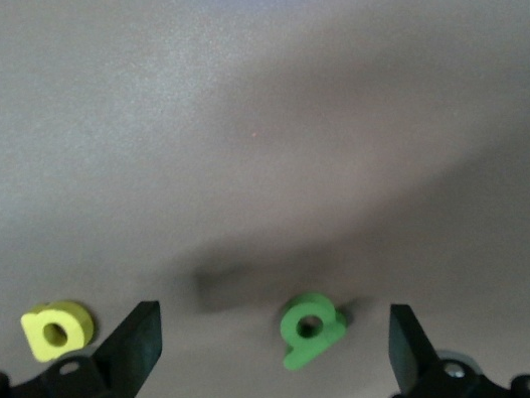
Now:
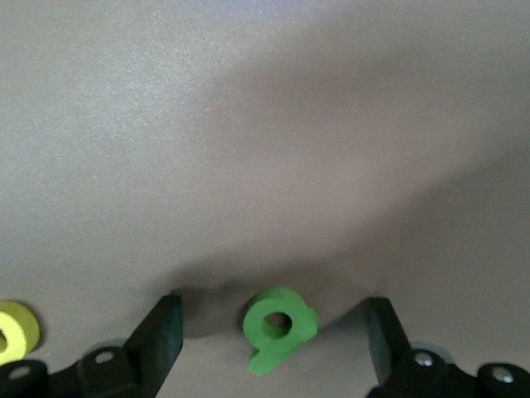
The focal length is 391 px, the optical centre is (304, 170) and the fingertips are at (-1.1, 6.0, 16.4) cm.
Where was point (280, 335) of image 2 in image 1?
[312, 335]
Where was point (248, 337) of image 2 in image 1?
[284, 336]
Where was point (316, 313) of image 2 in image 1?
[343, 315]
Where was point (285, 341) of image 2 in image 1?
[316, 340]
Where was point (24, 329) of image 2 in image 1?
[82, 326]
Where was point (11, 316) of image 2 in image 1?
[71, 314]
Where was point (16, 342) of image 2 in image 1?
[75, 337]
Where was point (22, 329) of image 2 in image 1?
[80, 326]
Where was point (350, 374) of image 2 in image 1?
[372, 368]
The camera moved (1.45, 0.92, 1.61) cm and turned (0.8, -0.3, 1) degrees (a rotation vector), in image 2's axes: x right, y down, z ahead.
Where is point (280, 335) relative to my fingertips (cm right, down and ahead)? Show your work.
Same point in image 1: (312, 335)
Lens distortion: small
With the camera's turn undone = (312, 335) rotated by (-0.8, 0.3, -1) degrees = (317, 341)
Shift in x = 317 - 280 = 37 px
Pixels from centre = 317 - 304 = 13 px
Depth = (focal length · move right - pixels from centre · move ahead) / shift = (391 · 1.45 - 13 · 1.61) / 37 = (566.95 - 20.93) / 37 = 546.02 / 37 = 14.8 cm
Right of the camera = (x - centre x) · depth / focal length = (280 - 304) · 14.8 / 391 = -0.9 cm
Down from the camera = (y - centre y) · depth / focal length = (335 - 170) · 14.8 / 391 = 6.2 cm
From the fingertips = (right, down, depth) - fingertips = (-0.9, 6.2, 14.8) - (-1.1, 6.0, 16.4) = (0.2, 0.2, -1.6) cm
Is that point where the fingertips would close? yes
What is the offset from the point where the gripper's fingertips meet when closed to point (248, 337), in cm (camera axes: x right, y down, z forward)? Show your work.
Same point in image 1: (284, 336)
Lens distortion: small
With the camera's turn undone = (284, 336) rotated by (-0.8, 0.3, -1) degrees = (289, 343)
Shift in x = 289 - 248 = 41 px
Pixels from centre = 289 - 304 = -15 px
Depth = (focal length · move right - pixels from centre · move ahead) / shift = (391 · 1.45 - (-15) · 1.61) / 41 = (566.95 - (-24.15)) / 41 = 591.1 / 41 = 14.4 cm
Right of the camera = (x - centre x) · depth / focal length = (248 - 304) · 14.4 / 391 = -2.1 cm
Down from the camera = (y - centre y) · depth / focal length = (337 - 170) · 14.4 / 391 = 6.2 cm
From the fingertips = (right, down, depth) - fingertips = (-2.1, 6.2, 14.4) - (-1.1, 6.0, 16.4) = (-1.0, 0.2, -2.0) cm
Is that point where the fingertips would close? yes
